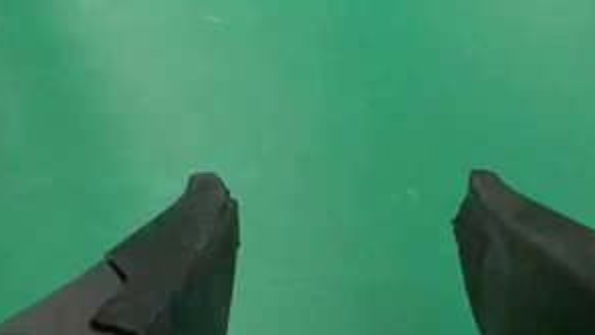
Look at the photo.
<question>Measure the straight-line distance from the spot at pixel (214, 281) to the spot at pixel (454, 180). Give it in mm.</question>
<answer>Approximately 112 mm</answer>
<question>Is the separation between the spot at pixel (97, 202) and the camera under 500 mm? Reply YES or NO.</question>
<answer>YES</answer>
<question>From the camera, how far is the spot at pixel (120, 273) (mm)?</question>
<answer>Approximately 71 mm</answer>
